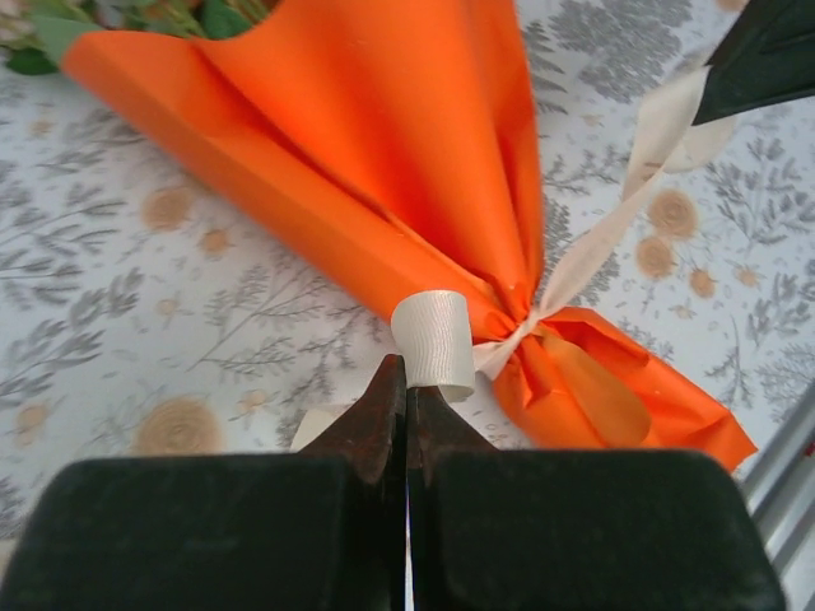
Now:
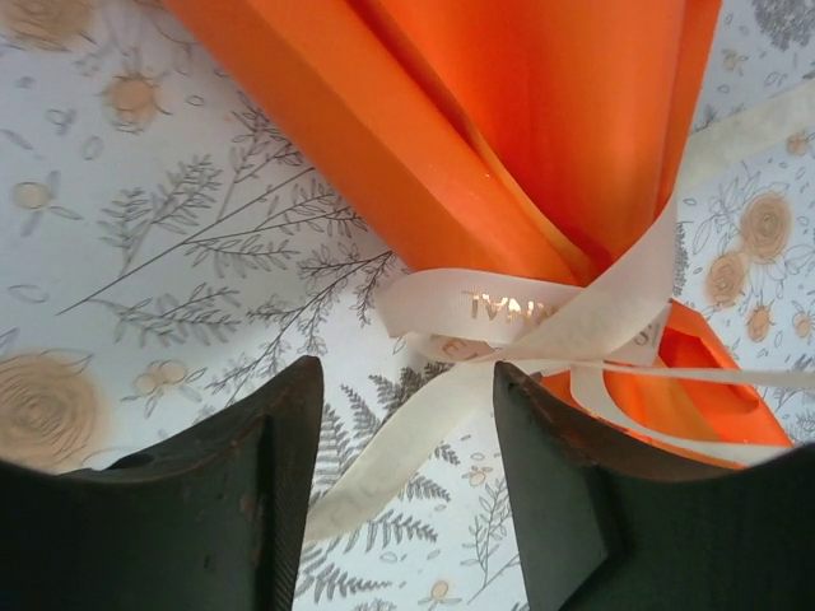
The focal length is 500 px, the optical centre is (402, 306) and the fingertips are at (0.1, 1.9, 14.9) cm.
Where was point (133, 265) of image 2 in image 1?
[225, 334]
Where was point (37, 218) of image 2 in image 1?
[170, 318]
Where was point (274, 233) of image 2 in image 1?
[306, 298]
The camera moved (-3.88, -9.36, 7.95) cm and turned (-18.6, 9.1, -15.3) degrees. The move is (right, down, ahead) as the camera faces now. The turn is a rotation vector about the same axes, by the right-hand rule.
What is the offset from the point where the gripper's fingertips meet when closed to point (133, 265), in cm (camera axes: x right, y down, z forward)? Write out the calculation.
Same point in image 1: (225, 334)
Lens distortion: small
Without the rotation = (225, 334) rotated by (18.6, -9.1, 15.3) degrees = (139, 99)
Parallax in y = 99 - 265 = -166 px
Pixels from centre = 99 - 306 = -207 px
Depth = (focal length · move down - pixels from centre · move ahead) / parallax = (500 · (-9.36) - (-207) · 7.95) / (-166) = (-4680 - (-1645.65)) / (-166) = -3034.35 / (-166) = 18.3 cm
Right of the camera ≈ -10.0 cm
Down from the camera ≈ -1.5 cm
From the fingertips = (right, down, depth) - fingertips = (-10.0, -1.5, 18.3) - (0.1, 1.9, 14.9) = (-10.1, -3.4, 3.4) cm
Would the fingertips close on that exact spot? no
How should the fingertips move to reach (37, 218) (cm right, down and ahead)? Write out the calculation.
Same point in image 1: (170, 318)
Lens distortion: small
Without the rotation = (170, 318) rotated by (18.6, -9.1, 15.3) degrees = (73, 59)
Parallax in y = 59 - 218 = -159 px
Pixels from centre = 59 - 306 = -247 px
Depth = (focal length · move down - pixels from centre · move ahead) / parallax = (500 · (-9.36) - (-247) · 7.95) / (-159) = (-4680 - (-1963.65)) / (-159) = -2716.35 / (-159) = 17.1 cm
Right of the camera ≈ -12.7 cm
Down from the camera ≈ -3.1 cm
From the fingertips = (right, down, depth) - fingertips = (-12.7, -3.1, 17.1) - (0.1, 1.9, 14.9) = (-12.8, -5.0, 2.2) cm
Would the fingertips close on that exact spot? no
